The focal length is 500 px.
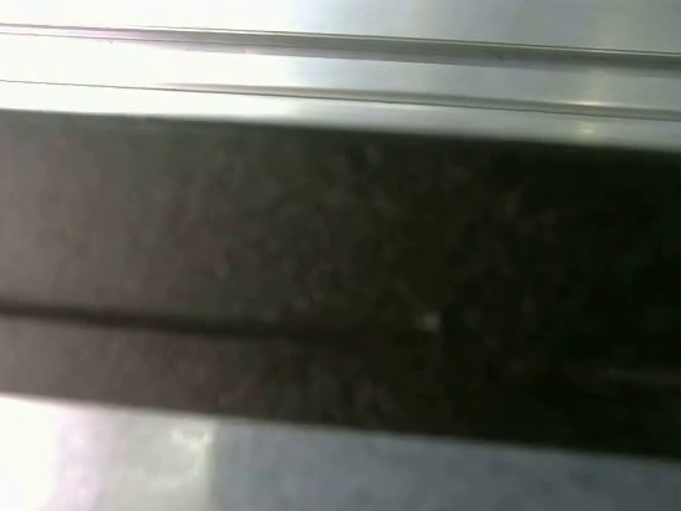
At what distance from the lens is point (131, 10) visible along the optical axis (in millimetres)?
202

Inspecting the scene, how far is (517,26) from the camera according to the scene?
0.615ft

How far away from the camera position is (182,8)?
20.0 cm

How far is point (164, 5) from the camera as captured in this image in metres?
0.201

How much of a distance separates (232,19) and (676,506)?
238 millimetres

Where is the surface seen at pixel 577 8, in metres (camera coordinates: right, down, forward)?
(0.089, -0.093, 0.185)

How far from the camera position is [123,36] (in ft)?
0.661

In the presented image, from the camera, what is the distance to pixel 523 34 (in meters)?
0.187

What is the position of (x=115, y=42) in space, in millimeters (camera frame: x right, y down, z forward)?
(-92, -86, 202)

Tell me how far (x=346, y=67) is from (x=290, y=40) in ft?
0.084

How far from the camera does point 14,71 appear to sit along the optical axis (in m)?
0.205

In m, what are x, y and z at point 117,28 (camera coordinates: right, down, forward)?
(-0.091, -0.092, 0.202)

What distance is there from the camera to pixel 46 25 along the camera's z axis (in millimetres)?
206

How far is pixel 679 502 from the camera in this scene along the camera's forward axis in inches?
6.18
